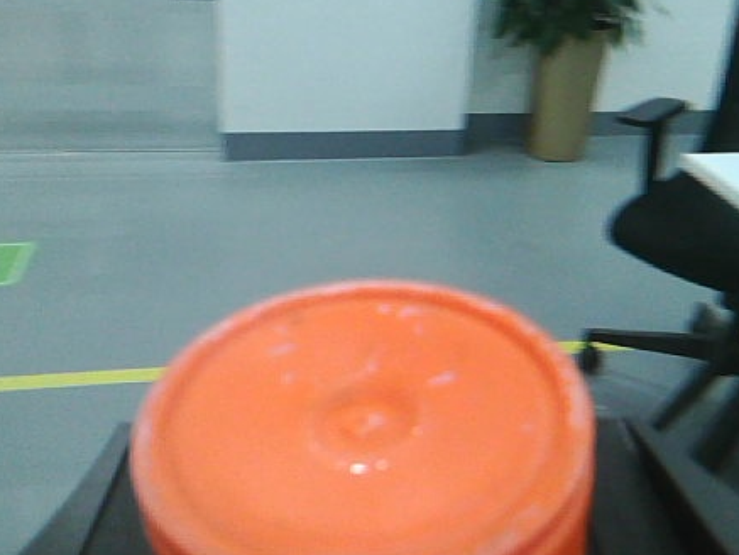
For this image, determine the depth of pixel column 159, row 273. ~92.6 in.
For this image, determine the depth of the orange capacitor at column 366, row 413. ~3.3 in.
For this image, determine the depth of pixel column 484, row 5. ~128.4 in.
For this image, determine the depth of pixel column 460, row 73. ~127.0 in.
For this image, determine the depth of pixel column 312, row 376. ~3.4 in.
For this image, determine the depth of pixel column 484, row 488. ~3.0 in.
